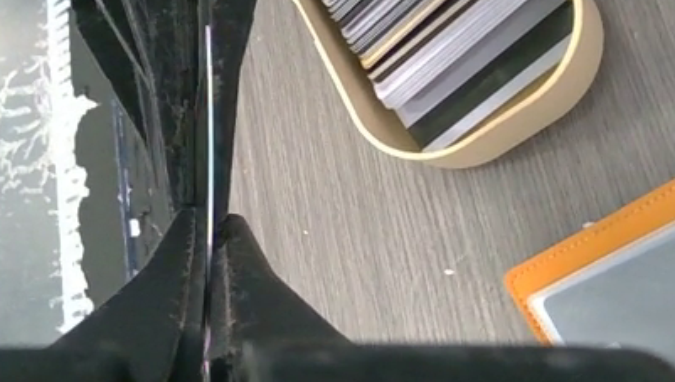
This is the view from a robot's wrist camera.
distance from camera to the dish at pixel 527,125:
29.9 cm.
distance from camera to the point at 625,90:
30.5 cm.
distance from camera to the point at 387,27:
32.8 cm.
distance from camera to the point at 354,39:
33.6 cm.
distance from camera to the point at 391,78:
32.5 cm.
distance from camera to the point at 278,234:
38.4 cm.
